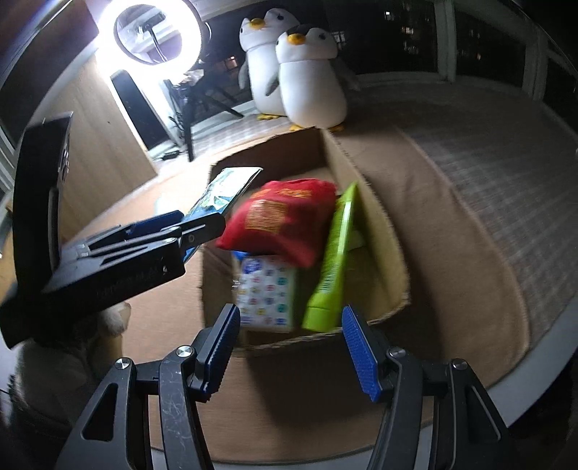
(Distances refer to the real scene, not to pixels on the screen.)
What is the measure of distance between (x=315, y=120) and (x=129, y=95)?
520mm

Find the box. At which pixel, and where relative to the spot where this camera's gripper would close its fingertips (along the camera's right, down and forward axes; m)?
(379, 224), offset (0.080, -0.061, 0.062)

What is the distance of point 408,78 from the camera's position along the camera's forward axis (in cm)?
46.7

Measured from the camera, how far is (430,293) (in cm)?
19.2

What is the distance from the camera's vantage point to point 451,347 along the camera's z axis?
0.523 ft

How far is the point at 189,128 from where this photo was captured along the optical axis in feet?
1.371

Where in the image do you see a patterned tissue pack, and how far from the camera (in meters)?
[267, 293], 0.201 meters

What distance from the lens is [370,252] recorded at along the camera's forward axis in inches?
8.70

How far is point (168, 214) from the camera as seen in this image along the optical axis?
0.562ft

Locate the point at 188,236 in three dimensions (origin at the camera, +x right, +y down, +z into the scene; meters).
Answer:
(-0.060, -0.009, 0.123)

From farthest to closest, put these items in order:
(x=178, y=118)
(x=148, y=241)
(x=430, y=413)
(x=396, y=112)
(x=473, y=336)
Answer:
(x=178, y=118) > (x=396, y=112) > (x=473, y=336) > (x=430, y=413) > (x=148, y=241)

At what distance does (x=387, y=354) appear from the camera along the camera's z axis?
0.073 meters

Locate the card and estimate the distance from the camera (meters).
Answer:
(224, 188), 0.174 meters

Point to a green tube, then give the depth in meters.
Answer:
(336, 260), 0.189 meters

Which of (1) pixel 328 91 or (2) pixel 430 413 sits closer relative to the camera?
(2) pixel 430 413

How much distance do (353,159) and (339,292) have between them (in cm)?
22.6

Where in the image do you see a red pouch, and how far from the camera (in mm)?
[282, 221], 214 mm

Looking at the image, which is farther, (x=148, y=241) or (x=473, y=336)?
(x=473, y=336)

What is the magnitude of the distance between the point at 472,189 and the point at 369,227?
0.670 feet

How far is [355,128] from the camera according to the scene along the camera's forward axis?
1.182 feet

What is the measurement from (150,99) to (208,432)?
0.677 metres

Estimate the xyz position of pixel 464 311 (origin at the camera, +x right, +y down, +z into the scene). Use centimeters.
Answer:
(17.8, 6.2, 17.1)
